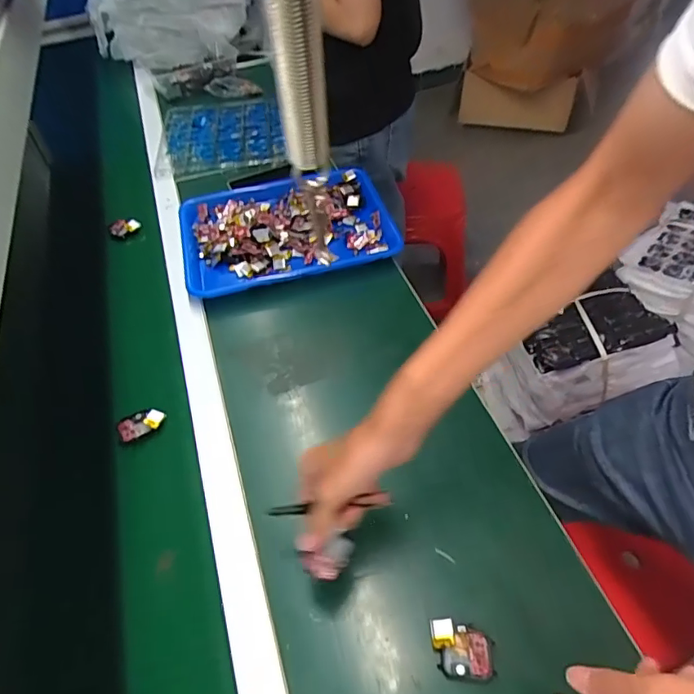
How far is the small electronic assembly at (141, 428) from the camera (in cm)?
61.1
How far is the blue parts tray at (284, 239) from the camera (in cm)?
83.0
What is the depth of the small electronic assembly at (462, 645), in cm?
43.8
